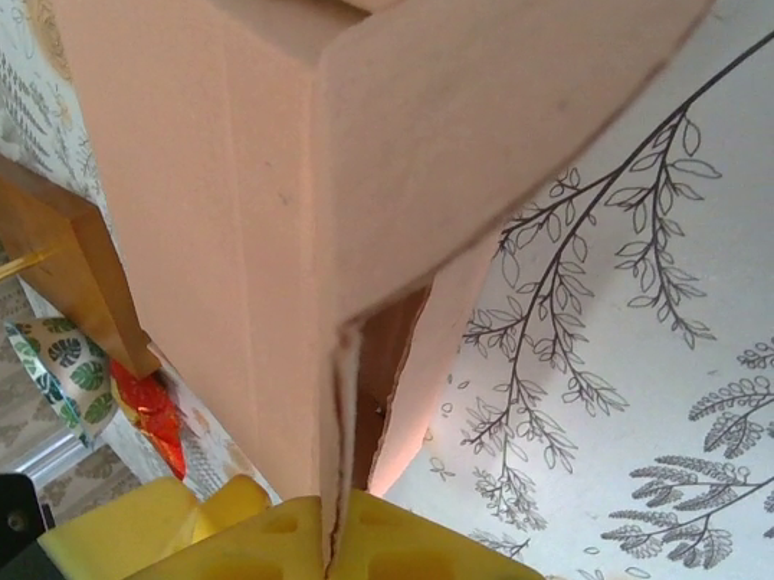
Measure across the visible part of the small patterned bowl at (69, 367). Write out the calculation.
Actual span ≈ 9.5 cm
Opposite edges: (33, 319), (109, 421)
Span in the image = √((109 − 33)² + (421 − 319)²) = 127 px
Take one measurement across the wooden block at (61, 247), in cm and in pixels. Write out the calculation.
Actual span ≈ 15.4 cm
Opposite edges: (16, 163), (126, 369)
Span in the image = √((126 − 16)² + (369 − 163)²) = 234 px
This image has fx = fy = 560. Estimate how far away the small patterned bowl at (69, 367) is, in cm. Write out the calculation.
Depth = focal length × actual span / span in the image = 560 × 9.5 / 127 = 41.9 cm
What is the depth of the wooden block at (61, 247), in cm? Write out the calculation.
Depth = focal length × actual span / span in the image = 560 × 15.4 / 234 = 36.9 cm
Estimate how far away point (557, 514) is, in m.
0.160
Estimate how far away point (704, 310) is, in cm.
10.1
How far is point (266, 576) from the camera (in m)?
0.071
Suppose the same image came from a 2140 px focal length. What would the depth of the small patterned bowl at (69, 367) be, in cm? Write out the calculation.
Depth = focal length × actual span / span in the image = 2140 × 9.5 / 127 = 160.1 cm
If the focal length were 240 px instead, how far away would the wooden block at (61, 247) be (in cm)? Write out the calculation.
Depth = focal length × actual span / span in the image = 240 × 15.4 / 234 = 15.8 cm
